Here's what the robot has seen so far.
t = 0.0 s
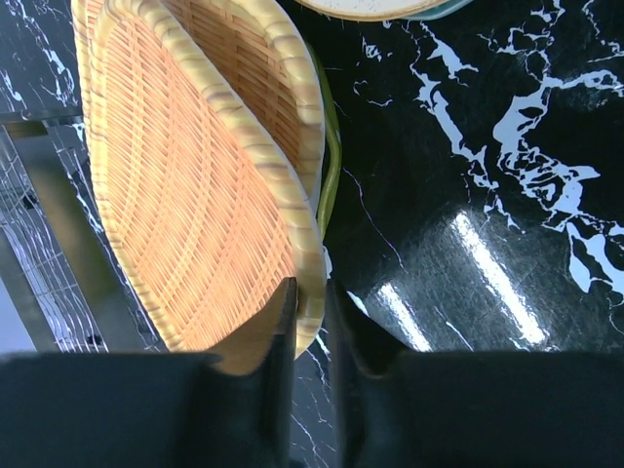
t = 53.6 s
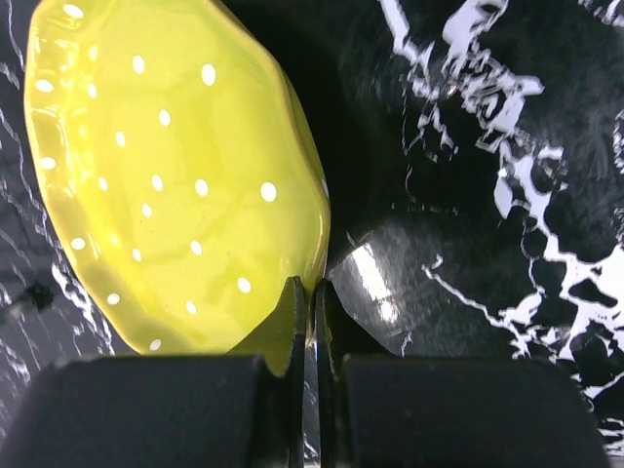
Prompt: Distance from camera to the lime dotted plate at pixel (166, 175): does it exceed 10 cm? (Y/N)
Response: Y

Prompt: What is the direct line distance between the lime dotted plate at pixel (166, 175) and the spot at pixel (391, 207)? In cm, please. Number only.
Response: 11.5

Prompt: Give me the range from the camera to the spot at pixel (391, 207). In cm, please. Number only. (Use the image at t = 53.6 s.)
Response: 17.3

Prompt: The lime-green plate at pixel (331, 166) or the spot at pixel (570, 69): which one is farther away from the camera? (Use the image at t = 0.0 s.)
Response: lime-green plate at pixel (331, 166)

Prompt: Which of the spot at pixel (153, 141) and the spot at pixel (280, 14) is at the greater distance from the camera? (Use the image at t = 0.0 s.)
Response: spot at pixel (153, 141)

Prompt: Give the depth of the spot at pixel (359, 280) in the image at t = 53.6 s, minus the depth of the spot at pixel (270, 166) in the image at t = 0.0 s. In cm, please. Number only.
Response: 6.2

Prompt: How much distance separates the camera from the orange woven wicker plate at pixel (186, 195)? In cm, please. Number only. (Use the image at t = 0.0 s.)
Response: 21.7

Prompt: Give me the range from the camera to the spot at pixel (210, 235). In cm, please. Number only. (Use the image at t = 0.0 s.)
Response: 21.3

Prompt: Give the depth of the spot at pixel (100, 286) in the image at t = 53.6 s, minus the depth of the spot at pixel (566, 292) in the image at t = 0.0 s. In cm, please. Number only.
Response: 6.5

